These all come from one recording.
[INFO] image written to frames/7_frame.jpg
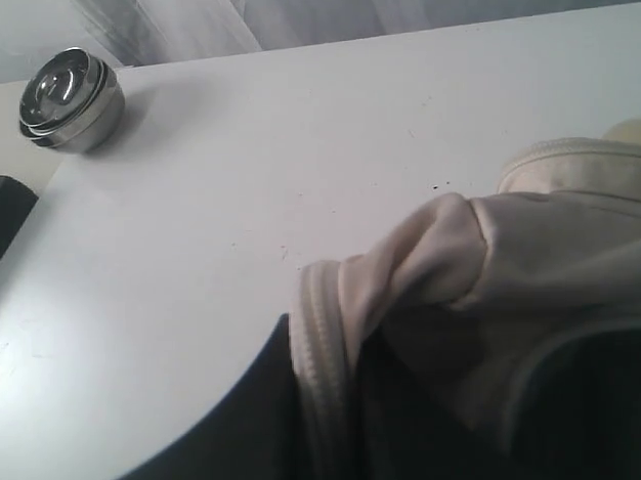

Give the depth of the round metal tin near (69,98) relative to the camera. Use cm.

66.5

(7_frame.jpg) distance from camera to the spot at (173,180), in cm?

60.9

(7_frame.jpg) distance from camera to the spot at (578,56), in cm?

48.5

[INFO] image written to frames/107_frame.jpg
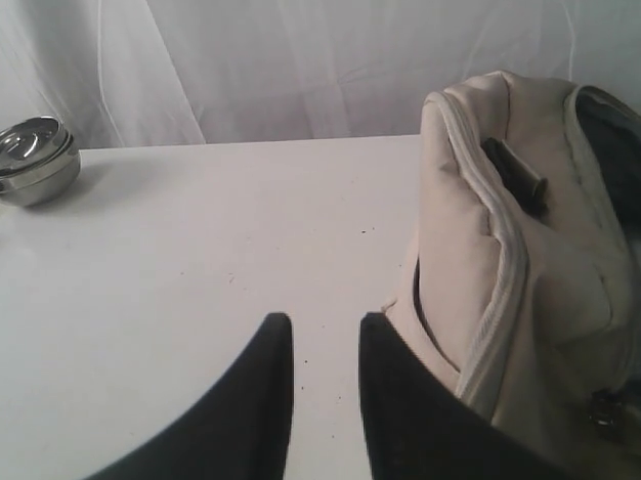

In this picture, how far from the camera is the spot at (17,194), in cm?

68.6

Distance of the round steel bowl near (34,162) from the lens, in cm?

67.3

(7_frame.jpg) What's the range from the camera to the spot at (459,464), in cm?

6.4

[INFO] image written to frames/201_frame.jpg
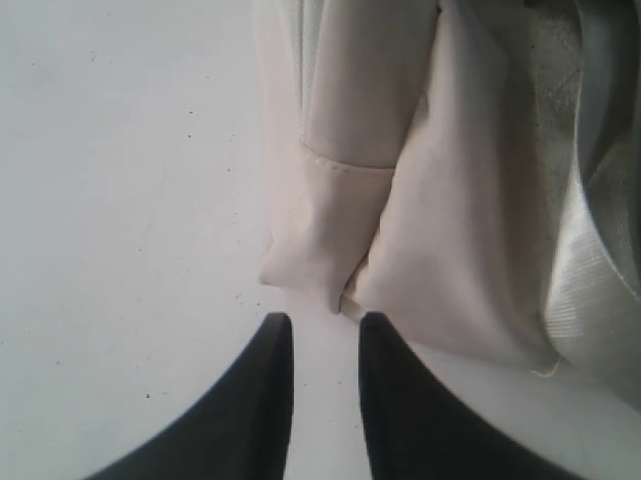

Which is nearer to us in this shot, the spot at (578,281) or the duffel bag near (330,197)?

spot at (578,281)

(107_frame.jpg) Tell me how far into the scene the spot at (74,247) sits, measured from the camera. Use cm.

61.8

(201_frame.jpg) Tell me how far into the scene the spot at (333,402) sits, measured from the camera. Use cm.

20.3

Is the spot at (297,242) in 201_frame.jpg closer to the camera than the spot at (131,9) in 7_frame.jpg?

yes

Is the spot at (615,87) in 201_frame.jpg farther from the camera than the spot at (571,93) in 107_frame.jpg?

no

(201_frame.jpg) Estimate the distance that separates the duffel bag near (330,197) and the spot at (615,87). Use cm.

8.9

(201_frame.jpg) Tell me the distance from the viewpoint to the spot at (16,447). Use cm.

21.7

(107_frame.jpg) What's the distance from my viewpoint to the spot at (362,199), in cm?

59.8

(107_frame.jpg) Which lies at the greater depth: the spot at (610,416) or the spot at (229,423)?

spot at (610,416)

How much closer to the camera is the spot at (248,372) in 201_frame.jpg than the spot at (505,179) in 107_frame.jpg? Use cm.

16.7

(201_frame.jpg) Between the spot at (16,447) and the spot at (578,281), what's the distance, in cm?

22.5

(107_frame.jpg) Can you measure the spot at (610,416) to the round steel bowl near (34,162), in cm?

70.0

